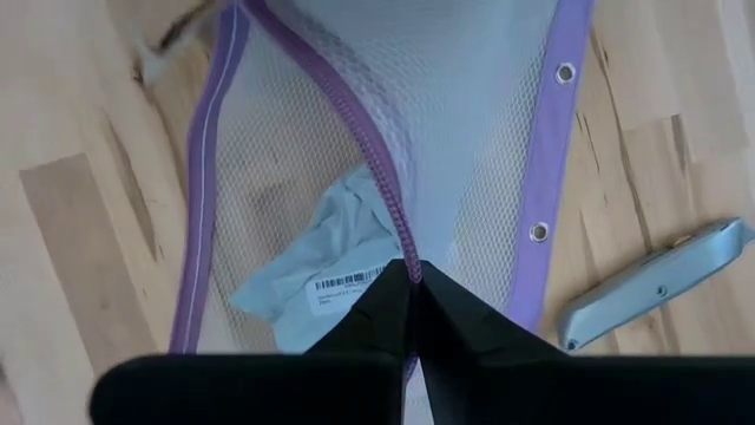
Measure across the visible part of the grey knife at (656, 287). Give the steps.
Real span ≈ 3.2 cm
Edges: (641, 260), (665, 303)
Apparent span = √((665 - 641)² + (303 - 260)²) = 49 px
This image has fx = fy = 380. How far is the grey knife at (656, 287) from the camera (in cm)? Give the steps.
Depth = focal length × real span / apparent span = 380 × 3.2 / 49 = 24.8 cm
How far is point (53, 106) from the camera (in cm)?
24.4
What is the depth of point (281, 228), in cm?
25.0
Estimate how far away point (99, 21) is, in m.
0.24
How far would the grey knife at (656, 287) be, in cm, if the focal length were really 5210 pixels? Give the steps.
Depth = focal length × real span / apparent span = 5210 × 3.2 / 49 = 340.2 cm
